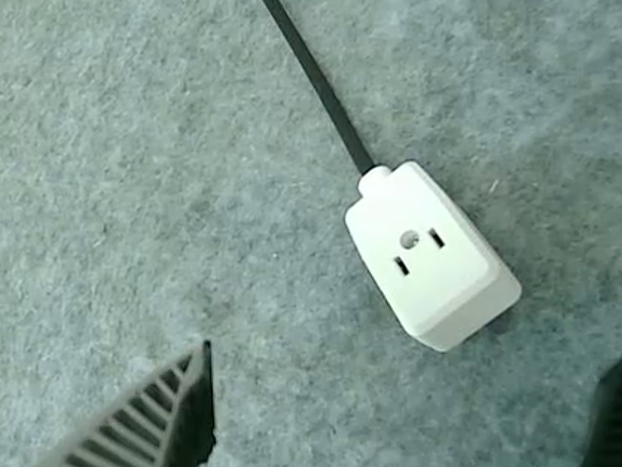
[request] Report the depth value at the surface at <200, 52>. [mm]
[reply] 280 mm.
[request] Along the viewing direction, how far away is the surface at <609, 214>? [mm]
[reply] 178 mm.
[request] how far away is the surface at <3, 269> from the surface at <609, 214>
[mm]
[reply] 262 mm.
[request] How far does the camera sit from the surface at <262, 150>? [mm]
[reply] 247 mm.
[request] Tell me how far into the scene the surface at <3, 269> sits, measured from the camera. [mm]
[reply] 313 mm.
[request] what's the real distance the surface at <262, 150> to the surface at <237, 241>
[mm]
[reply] 35 mm.
